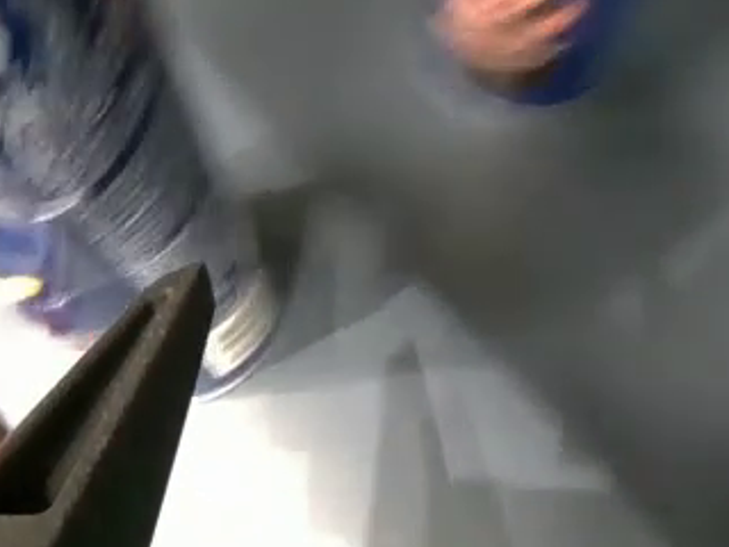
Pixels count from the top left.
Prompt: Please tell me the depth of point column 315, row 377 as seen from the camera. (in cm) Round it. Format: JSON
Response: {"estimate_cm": 25}

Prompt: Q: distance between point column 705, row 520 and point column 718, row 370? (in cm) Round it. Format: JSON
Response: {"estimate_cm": 5}

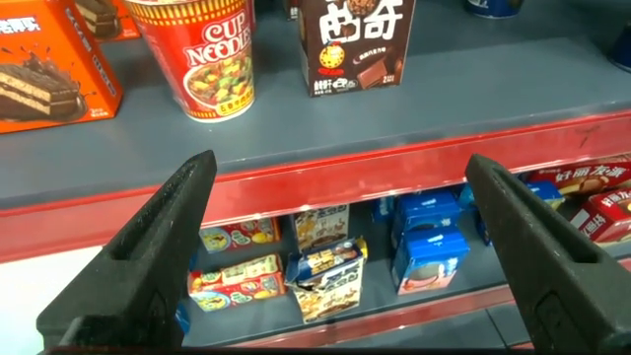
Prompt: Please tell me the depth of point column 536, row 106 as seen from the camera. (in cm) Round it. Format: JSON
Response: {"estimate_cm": 28}

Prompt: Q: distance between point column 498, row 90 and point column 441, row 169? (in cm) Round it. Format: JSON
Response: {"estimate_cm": 11}

